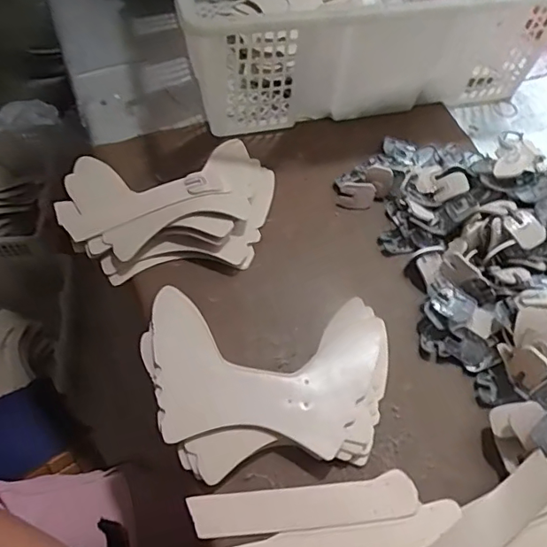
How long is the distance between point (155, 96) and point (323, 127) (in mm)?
226

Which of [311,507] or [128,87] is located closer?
[311,507]

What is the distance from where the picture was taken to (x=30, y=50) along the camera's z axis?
1.38 meters

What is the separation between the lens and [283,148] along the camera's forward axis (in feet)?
2.18

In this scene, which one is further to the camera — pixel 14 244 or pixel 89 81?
pixel 14 244

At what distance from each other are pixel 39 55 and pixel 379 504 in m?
1.41

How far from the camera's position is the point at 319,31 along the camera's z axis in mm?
561

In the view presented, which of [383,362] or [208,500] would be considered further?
[383,362]

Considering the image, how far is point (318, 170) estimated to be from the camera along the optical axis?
65.3cm

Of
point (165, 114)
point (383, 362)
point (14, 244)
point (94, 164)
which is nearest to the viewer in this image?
point (383, 362)

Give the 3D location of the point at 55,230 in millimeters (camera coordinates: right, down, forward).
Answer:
(-490, -96, 1192)

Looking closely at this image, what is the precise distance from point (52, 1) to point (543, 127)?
2.504 feet

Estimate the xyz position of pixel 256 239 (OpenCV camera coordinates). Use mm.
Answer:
(-19, -37, 583)

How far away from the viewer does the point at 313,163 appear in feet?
2.15

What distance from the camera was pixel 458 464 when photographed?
46.4 cm

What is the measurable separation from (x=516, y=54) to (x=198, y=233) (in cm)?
48.1

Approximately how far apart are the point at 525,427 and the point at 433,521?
0.11 metres

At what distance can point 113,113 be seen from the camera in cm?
69.2

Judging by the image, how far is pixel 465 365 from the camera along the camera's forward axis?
51.3 centimetres

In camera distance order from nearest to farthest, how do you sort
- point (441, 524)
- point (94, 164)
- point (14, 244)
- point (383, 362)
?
point (441, 524)
point (383, 362)
point (94, 164)
point (14, 244)

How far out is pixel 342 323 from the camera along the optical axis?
521 millimetres

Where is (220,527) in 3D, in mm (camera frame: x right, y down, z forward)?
(-42, 204, 426)

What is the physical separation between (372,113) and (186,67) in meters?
0.26
